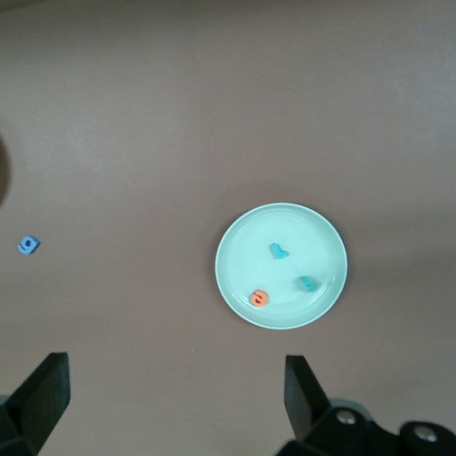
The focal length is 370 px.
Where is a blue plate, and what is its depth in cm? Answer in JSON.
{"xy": [281, 251], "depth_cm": 57.3}
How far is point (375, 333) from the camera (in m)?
0.58
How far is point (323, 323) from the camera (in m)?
0.59
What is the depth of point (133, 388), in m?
0.65
